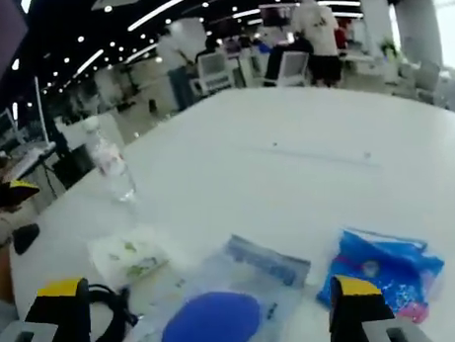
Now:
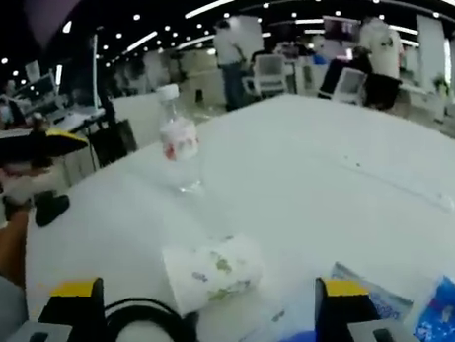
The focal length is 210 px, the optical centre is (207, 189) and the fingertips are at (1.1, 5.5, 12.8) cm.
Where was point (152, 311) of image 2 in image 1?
[100, 293]
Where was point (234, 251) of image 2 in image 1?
[137, 236]
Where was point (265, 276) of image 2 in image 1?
[172, 253]
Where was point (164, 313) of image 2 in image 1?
[106, 293]
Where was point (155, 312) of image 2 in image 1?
[101, 294]
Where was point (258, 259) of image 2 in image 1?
[165, 241]
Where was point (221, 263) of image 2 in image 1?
[127, 245]
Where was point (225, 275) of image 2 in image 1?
[133, 254]
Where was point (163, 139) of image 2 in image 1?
[97, 162]
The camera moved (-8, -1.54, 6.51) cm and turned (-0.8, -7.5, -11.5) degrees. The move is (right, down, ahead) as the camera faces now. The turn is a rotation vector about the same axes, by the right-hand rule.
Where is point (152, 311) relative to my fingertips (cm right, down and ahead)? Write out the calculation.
Same point in image 1: (100, 293)
Lens distortion: large, but it has little effect on this depth
Without the rotation = (100, 293) rotated by (0.8, 7.5, 11.5) degrees = (116, 264)
Shift in y = 264 - 311 = -47 px
Pixels from centre = 264 - 189 = 75 px
Depth = (focal length × move down - pixels from centre × move ahead) / shift = (210 × (-1.54) - 75 × 6.51) / (-47) = (-323.4 - 488.25) / (-47) = -811.65 / (-47) = 17.3 cm
Right of the camera ≈ -5.3 cm
Down from the camera ≈ 11.8 cm
Offset = (right, down, depth) - fingertips = (-5.3, 11.8, 17.3) - (1.1, 5.5, 12.8) = (-6.4, 6.3, 4.5) cm
Between the fingers? no
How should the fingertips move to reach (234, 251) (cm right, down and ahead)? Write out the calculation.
Same point in image 1: (137, 236)
Lens distortion: too large to triangulate
Estimated depth ≈ 16.9 cm
Right of the camera ≈ 2.2 cm
Down from the camera ≈ 5.2 cm
Offset = (right, down, depth) - fingertips = (2.2, 5.2, 16.9) - (1.1, 5.5, 12.8) = (1.1, -0.3, 4.1) cm
Between the fingers? no
